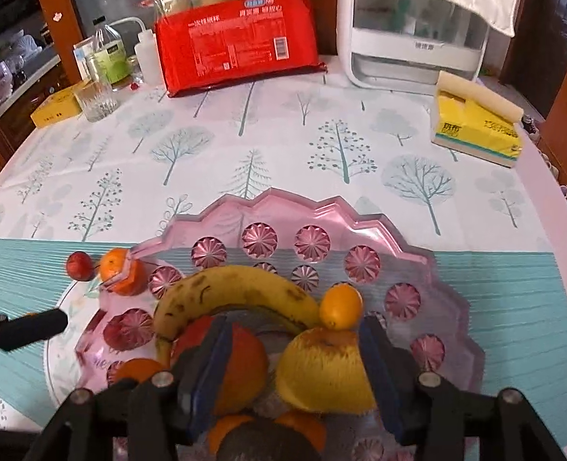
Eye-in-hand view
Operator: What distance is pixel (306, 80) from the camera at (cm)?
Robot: Roughly 48.9 cm
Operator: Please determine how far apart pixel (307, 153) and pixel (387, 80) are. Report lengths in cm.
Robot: Roughly 23.7 cm
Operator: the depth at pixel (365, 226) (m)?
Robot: Roughly 0.216 m
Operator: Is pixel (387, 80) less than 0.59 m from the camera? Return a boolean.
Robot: True
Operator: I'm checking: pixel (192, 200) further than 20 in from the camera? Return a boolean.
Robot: False
